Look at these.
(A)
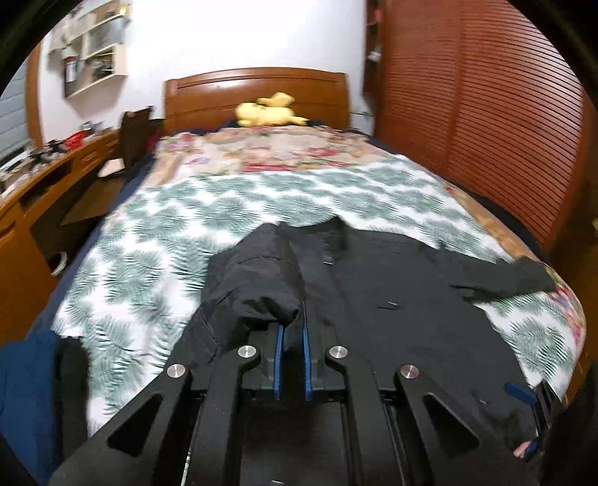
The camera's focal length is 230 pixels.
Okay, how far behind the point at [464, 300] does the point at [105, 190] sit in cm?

51.6

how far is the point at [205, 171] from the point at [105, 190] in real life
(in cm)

62.8

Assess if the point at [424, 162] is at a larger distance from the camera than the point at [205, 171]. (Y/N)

Y

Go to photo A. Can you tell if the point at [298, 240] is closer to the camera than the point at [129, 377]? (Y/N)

N

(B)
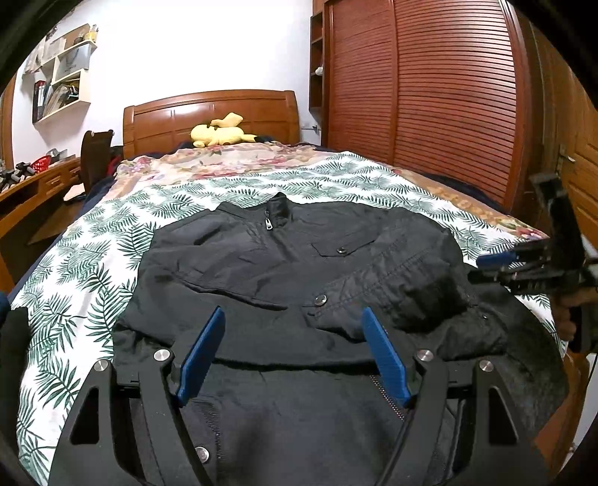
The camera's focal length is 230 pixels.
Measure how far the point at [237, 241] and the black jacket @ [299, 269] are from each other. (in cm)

12.2

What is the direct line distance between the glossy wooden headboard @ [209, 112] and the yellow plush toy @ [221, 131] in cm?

23.3

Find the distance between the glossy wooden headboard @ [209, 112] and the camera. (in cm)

132.5

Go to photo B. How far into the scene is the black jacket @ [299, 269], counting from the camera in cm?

30.5

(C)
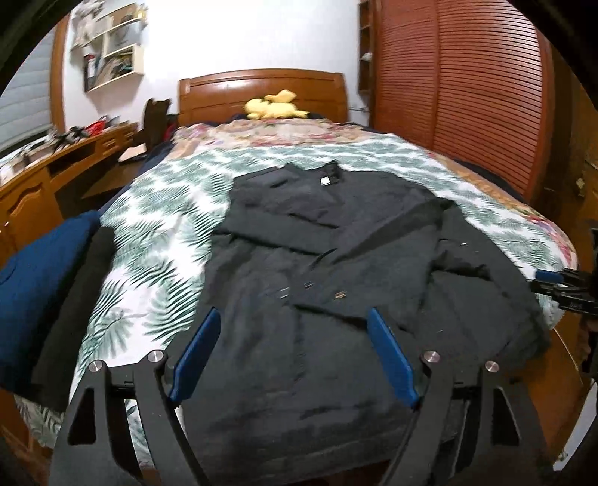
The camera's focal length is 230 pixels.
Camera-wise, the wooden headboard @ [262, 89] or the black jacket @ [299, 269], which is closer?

black jacket

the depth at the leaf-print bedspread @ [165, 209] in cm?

43.1

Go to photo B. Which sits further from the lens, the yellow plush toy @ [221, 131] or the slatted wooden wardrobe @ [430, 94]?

yellow plush toy

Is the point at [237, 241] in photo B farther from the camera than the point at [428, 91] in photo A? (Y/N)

N

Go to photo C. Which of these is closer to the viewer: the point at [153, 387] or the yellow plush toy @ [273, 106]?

point at [153, 387]

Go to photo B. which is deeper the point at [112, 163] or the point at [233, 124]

point at [233, 124]

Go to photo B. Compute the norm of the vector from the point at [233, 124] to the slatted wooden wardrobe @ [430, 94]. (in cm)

119.7

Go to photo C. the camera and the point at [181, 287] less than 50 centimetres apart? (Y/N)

Y

